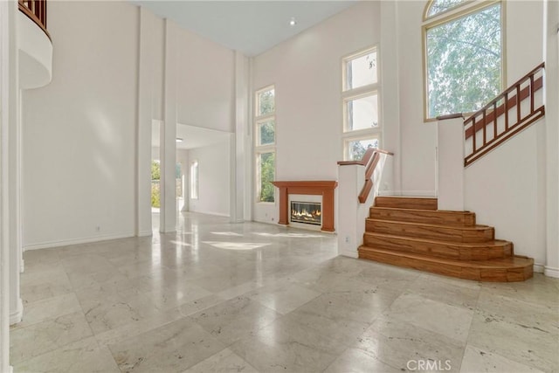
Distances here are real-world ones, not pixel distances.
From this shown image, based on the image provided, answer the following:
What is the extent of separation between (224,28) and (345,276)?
6995 mm

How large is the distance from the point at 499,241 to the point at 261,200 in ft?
20.0

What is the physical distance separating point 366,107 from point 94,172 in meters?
6.17

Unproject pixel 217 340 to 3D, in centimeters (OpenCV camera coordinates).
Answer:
(-45, 112, 185)

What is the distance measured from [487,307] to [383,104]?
424cm

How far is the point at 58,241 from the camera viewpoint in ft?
16.2

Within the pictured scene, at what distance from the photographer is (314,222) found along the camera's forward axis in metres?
6.80

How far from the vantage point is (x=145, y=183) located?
6.02 meters

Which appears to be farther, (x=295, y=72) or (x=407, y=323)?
(x=295, y=72)

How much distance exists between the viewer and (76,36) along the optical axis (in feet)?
16.9

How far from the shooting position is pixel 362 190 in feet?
13.9

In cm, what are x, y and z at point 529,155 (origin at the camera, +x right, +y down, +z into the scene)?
(324, -41, 329)

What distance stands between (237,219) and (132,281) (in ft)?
16.4

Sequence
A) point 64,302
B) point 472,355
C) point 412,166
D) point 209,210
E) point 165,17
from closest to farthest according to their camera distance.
point 472,355, point 64,302, point 412,166, point 165,17, point 209,210

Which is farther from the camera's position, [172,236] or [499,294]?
[172,236]

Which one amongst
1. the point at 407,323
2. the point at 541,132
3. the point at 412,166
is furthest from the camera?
the point at 412,166

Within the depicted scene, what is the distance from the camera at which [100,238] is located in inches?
215

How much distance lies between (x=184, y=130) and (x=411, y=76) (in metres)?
6.07

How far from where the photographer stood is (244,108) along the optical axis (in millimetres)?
8320

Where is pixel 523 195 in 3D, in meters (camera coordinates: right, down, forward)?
(3.18, 0.11, 3.31)

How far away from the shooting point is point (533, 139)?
3281 mm

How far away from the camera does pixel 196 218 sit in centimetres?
904

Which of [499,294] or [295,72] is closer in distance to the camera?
[499,294]
